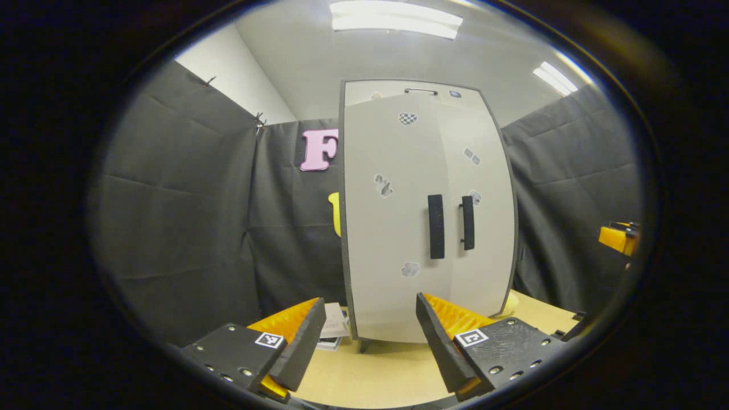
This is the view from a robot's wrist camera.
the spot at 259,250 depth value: 91 centimetres
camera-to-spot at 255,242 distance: 91 centimetres
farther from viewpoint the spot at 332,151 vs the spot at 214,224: The spot at 332,151
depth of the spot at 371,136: 42 centimetres
